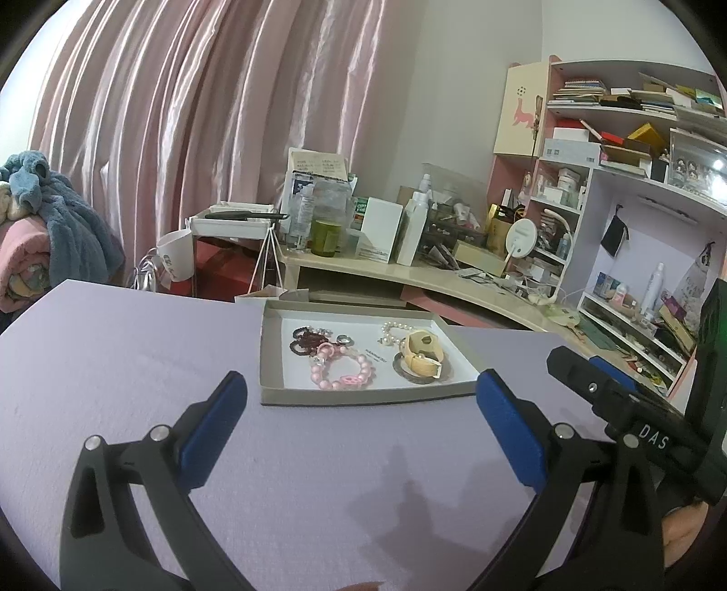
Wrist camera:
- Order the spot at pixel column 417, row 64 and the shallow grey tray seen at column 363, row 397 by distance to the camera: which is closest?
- the shallow grey tray seen at column 363, row 397
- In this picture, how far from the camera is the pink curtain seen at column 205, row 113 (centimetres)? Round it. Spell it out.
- seventy-two centimetres
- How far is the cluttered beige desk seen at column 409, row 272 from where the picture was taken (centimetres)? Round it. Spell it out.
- eighty-five centimetres
